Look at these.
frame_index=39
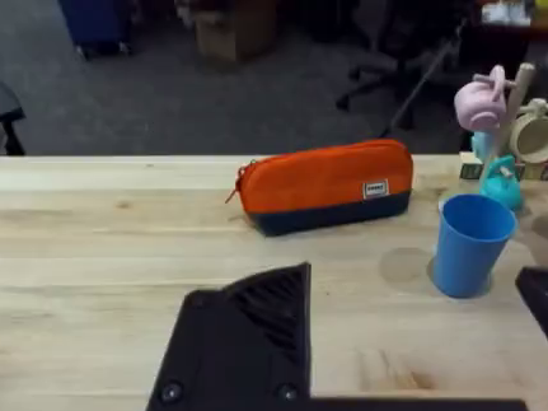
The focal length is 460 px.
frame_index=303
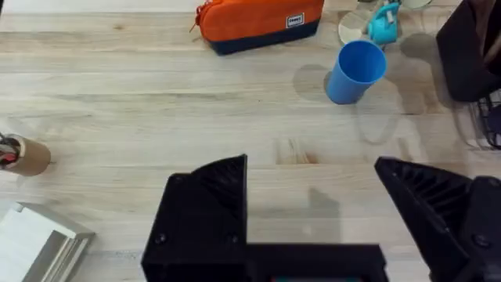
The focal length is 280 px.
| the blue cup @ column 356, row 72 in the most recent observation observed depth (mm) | 506 |
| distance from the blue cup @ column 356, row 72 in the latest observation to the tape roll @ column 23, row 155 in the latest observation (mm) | 574 |
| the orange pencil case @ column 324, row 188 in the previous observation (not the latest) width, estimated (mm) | 102 |
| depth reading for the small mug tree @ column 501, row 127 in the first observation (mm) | 554 |
